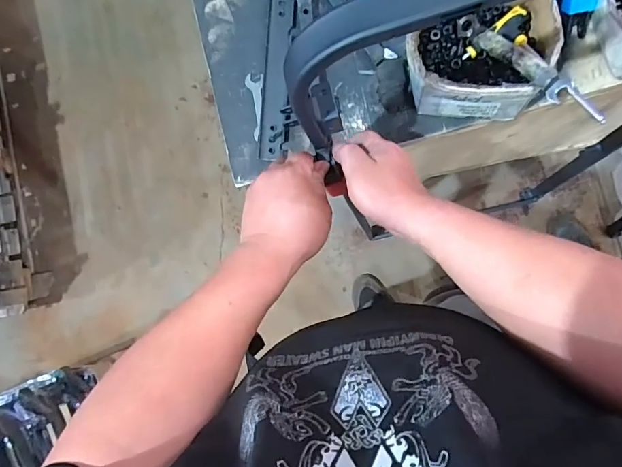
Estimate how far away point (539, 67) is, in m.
0.489
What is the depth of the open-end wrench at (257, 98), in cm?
62.2
